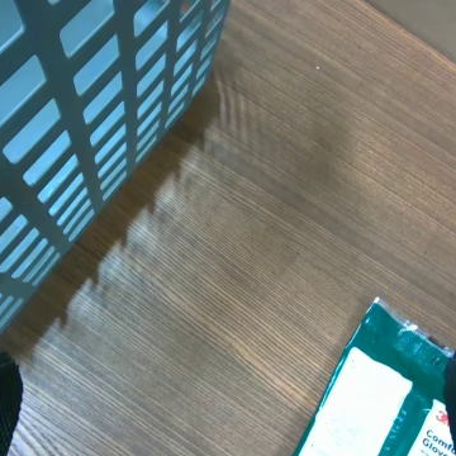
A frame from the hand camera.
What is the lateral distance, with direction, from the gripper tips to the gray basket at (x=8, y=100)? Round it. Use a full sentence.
The arm's lateral step to align the jaws with the gray basket is 7 cm to the left.

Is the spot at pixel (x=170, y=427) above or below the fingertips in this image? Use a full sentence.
The spot at pixel (x=170, y=427) appears below the fingertips in the image.

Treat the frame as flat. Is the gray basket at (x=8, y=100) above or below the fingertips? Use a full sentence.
The gray basket at (x=8, y=100) appears above the fingertips in the frame.

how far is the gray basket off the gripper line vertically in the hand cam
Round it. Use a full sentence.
Seen from the wrist camera, the gray basket sits off the gripper axis vertically, at 5 cm up.

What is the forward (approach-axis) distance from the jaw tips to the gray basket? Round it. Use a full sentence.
The forward distance from the fingertips along the approach axis to the gray basket is 6 cm.

